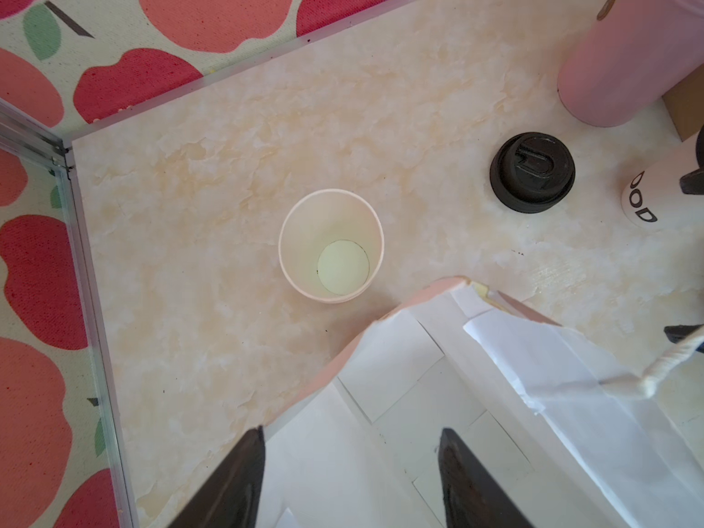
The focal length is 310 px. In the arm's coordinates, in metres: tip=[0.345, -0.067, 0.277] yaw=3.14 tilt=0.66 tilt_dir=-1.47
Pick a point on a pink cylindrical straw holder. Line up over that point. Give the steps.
Pink cylindrical straw holder: at (630, 62)
Going straight down, the gripper lands at: (369, 361)
Gap right in the picture ≈ 0.259 m
Gap up in the picture ≈ 0.269 m
Picture right, in the arm's axes = (cos(yaw), sin(yaw)) = (cos(3.14), sin(3.14)) = (-1.000, 0.002)
Picture up, in the arm's axes = (-sin(yaw), cos(yaw)) = (-0.002, -1.000)
Move = gap right · picture right + gap up · picture up = 0.259 · (-1.000, 0.002) + 0.269 · (-0.002, -1.000) = (-0.260, -0.268) m
New position = tip + move = (0.345, -0.067) + (-0.260, -0.268) = (0.085, -0.335) m
Length of the move = √((-0.260)² + (-0.268)²) = 0.373 m
Lined up to begin with (within 0.02 m)? 0.373 ≥ 0.02, so no
